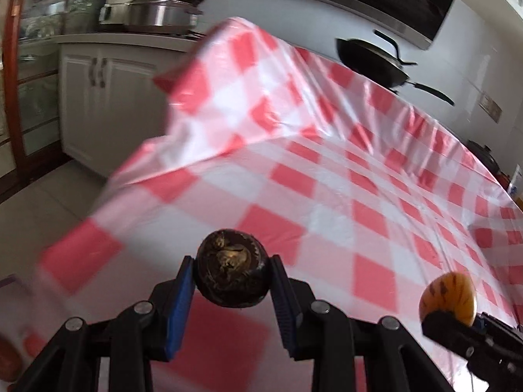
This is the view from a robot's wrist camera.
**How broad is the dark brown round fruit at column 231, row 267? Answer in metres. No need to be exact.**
My estimate is 0.04 m.

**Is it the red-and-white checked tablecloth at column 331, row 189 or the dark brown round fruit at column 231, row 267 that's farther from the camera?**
Farther: the red-and-white checked tablecloth

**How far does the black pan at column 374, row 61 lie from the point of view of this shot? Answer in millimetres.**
The camera is 563 mm from the black pan at column 374, row 61.

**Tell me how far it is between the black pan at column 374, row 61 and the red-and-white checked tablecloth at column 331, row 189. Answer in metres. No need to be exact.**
0.60 m or so.

